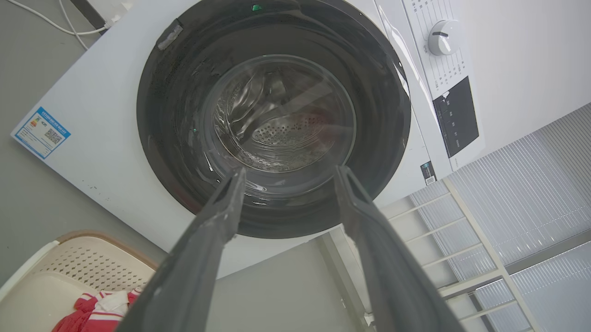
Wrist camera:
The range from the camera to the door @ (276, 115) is forty-eight centimetres.
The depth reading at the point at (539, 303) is one hundred thirty-six centimetres.
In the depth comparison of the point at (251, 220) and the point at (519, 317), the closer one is the point at (251, 220).
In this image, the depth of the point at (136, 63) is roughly thirty-seven centimetres.
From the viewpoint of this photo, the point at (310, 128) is fifty centimetres away.
